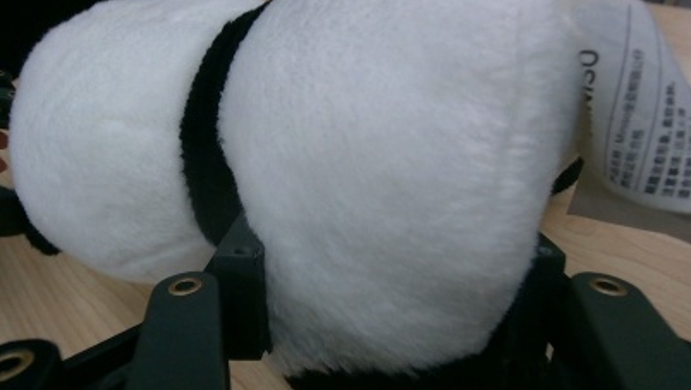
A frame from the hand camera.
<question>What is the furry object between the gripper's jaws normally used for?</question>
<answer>It is a soft toy, normally used for playing with or cuddling.</answer>
<question>Find the distance between the printed tag at (638, 121) and the camera. Give it in millimeters.</question>
<answer>65 mm</answer>
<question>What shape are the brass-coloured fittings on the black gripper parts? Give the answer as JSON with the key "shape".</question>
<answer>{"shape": "round"}</answer>
<question>What's the z-distance of the surface at (446, 371) from the camera in millimeters?</question>
<answer>77 mm</answer>
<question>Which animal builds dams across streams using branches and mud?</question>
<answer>The beaver</answer>
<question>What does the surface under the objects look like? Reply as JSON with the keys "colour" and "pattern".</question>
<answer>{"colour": "light brown", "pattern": "wood grain"}</answer>
